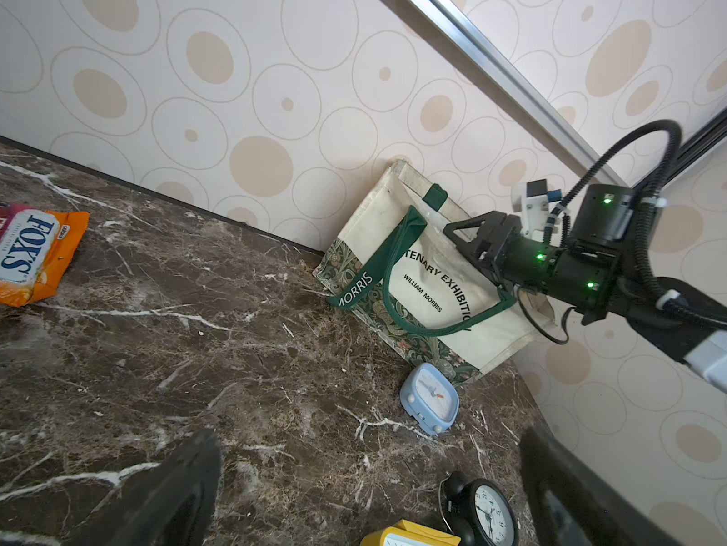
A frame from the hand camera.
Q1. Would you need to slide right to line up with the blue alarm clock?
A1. Yes.

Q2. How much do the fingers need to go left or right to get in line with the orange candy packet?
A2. 35.4 centimeters left.

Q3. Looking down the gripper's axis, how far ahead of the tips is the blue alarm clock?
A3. Approx. 29.6 centimeters.

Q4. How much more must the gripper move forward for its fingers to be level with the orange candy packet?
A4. Approx. 21.9 centimeters.

